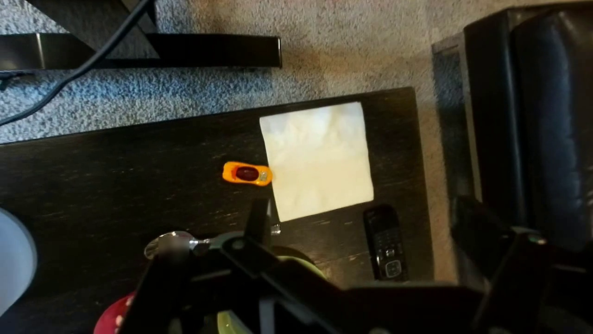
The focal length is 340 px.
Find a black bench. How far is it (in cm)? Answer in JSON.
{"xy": [139, 176], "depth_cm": 48.2}
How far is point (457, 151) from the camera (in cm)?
106.5
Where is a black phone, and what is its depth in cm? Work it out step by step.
Position in the image: (387, 243)
Edge pixels: (368, 247), (401, 241)
Size in the image = sqrt((401 - 368)**2 + (247 - 241)**2) = 34 px
True size ~ 5.7 cm
Depth = focal length * true size / size in the image = 340 * 5.7 / 34 = 57.0 cm
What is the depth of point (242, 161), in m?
0.51
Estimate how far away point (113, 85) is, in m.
0.85
